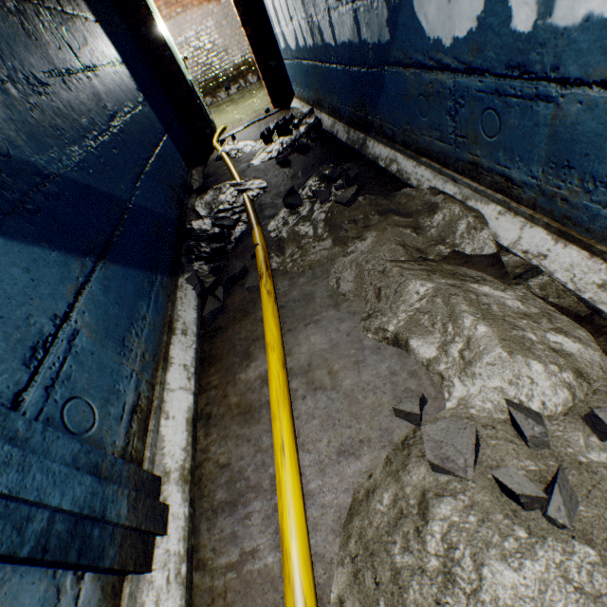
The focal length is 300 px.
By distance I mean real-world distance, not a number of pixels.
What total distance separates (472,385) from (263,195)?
237cm

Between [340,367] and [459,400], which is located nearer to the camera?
[459,400]

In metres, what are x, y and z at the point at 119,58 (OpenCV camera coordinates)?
(-1.78, -2.38, 2.95)

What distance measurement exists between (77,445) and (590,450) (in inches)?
51.0

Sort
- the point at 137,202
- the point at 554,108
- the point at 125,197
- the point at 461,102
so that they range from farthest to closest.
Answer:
1. the point at 137,202
2. the point at 125,197
3. the point at 461,102
4. the point at 554,108

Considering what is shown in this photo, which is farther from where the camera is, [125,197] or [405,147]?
[405,147]

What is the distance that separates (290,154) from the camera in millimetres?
3258

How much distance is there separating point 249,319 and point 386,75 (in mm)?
1645

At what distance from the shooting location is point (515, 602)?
574 millimetres

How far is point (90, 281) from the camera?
1201mm

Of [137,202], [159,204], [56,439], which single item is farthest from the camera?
[159,204]

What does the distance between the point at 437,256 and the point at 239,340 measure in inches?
41.9

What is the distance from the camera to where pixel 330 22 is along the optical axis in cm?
221

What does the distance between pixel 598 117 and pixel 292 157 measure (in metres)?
2.71

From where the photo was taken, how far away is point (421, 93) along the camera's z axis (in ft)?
5.09

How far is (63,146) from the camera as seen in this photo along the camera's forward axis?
142 cm

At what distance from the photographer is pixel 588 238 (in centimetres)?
103

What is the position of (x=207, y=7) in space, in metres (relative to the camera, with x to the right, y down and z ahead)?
(-2.38, -7.33, 7.50)

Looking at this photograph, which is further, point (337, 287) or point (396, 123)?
point (396, 123)

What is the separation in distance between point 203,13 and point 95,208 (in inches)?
364

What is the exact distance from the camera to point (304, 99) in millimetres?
4012

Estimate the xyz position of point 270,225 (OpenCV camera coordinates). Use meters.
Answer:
(-0.25, -0.59, 2.30)

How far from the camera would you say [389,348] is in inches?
47.7
